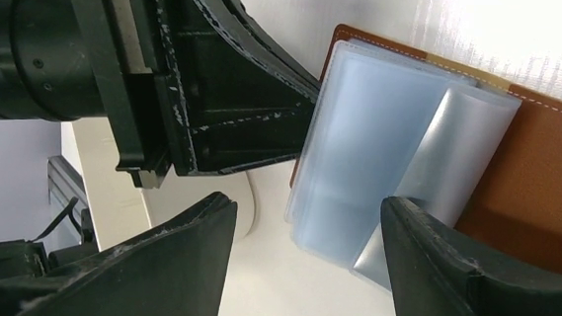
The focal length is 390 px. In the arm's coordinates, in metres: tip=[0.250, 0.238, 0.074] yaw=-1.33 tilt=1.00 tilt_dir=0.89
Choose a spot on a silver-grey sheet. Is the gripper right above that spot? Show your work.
Silver-grey sheet: at (440, 170)
Spot straight below the gripper: (347, 190)
Error right in the picture ~ 0.037 m
Error up in the picture ~ 0.013 m
Picture right, in the arm's axes = (cos(yaw), sin(yaw)) = (cos(-1.33), sin(-1.33)) = (0.238, -0.971)
Picture up, in the arm's axes = (-sin(yaw), cos(yaw)) = (0.971, 0.238)
Move = error right * picture right + error up * picture up = 0.037 * (0.238, -0.971) + 0.013 * (0.971, 0.238) = (0.021, -0.033) m
Target = tip + move = (0.250, 0.238) + (0.021, -0.033) = (0.271, 0.205) m
Length of the move = sqrt(0.021**2 + (-0.033)**2) = 0.039 m
Lined up (within 0.02 m)? 0.039 >= 0.02, so no
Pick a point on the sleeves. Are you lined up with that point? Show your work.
Sleeves: at (365, 145)
Spot straight below the gripper: (347, 190)
Error right in the picture ~ 0.008 m
Error up in the picture ~ 0.021 m
Picture right, in the arm's axes = (cos(yaw), sin(yaw)) = (cos(-1.33), sin(-1.33)) = (0.238, -0.971)
Picture up, in the arm's axes = (-sin(yaw), cos(yaw)) = (0.971, 0.238)
Move = error right * picture right + error up * picture up = 0.008 * (0.238, -0.971) + 0.021 * (0.971, 0.238) = (0.022, -0.003) m
Target = tip + move = (0.250, 0.238) + (0.022, -0.003) = (0.272, 0.235) m
Length of the move = sqrt(0.022**2 + (-0.003)**2) = 0.022 m
Lined up (within 0.02 m)? 0.022 >= 0.02, so no
